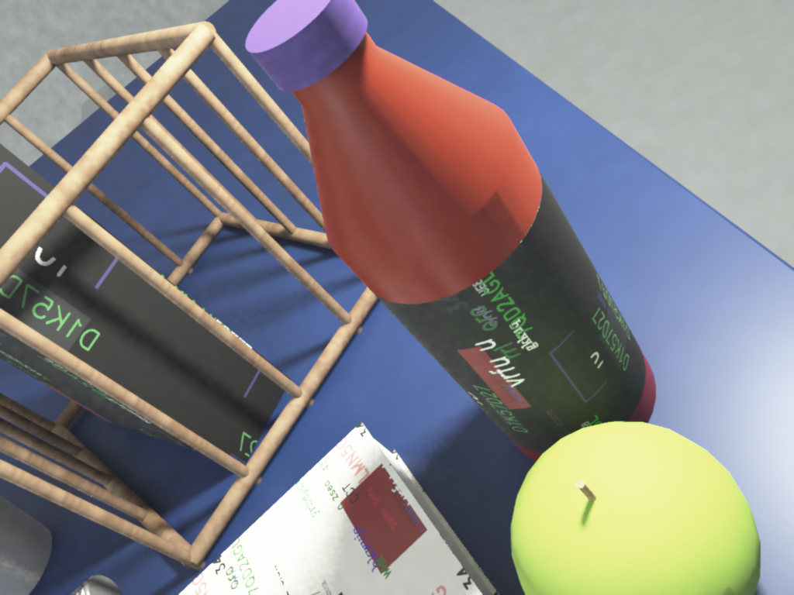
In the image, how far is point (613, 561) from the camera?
199mm

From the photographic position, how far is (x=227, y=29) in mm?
892

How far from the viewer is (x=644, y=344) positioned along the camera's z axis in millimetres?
313

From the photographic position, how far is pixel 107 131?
30.2 centimetres

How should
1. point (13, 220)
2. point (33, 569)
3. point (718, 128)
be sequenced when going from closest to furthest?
1. point (13, 220)
2. point (33, 569)
3. point (718, 128)

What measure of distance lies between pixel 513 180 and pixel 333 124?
0.177 ft

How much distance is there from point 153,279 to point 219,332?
0.045m

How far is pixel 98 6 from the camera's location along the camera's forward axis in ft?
11.345

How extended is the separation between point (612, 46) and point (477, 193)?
2.061 metres

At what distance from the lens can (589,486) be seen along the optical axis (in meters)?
0.213

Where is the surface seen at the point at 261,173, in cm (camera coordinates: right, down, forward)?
(-11.6, -10.6, 60.9)

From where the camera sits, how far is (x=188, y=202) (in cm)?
65.3

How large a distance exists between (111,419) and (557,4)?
2.245 meters

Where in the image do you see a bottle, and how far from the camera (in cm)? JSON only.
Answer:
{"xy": [454, 229], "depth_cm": 19.7}

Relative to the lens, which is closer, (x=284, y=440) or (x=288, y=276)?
(x=284, y=440)

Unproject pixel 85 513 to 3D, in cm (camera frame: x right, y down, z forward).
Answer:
(-14.3, 9.9, 32.6)

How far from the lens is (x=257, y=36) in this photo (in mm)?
186

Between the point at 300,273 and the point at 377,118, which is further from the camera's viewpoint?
the point at 300,273
